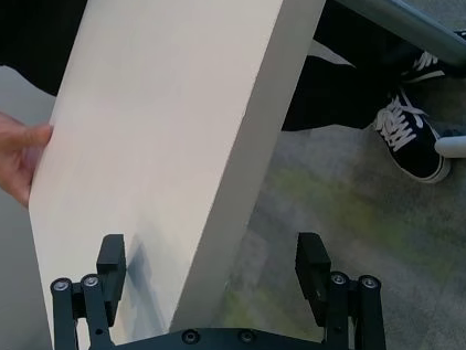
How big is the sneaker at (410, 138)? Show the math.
True size ~ 18.1 cm
Endpoints: (389, 104), (436, 181)
Size in pixels = sqrt((436 - 389)**2 + (181 - 104)**2) = 90 px
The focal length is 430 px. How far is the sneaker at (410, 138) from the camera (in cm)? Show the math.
Distance = focal length * true size / size in pixels = 430 * 18.1 / 90 = 86.5 cm
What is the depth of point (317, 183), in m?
1.176
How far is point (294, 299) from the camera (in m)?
1.140
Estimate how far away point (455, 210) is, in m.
0.844
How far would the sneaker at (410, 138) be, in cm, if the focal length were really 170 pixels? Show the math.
Distance = focal length * true size / size in pixels = 170 * 18.1 / 90 = 34.2 cm
